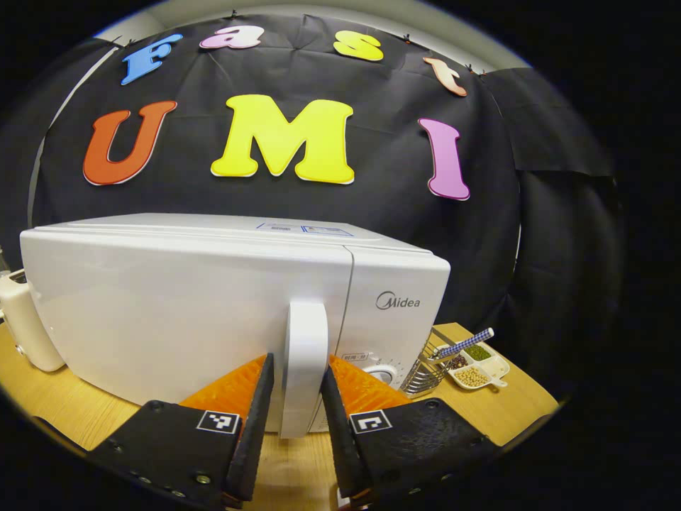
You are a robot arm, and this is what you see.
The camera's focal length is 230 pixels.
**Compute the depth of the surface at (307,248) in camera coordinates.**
Its depth is about 12.2 cm.

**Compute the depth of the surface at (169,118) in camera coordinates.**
Its depth is about 35.8 cm.

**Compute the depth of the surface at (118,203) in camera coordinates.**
Its depth is about 34.8 cm.

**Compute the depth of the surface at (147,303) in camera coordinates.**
Its depth is about 9.7 cm.

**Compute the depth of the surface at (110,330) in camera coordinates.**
Its depth is about 9.0 cm.

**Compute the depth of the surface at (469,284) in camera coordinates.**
Its depth is about 65.4 cm.

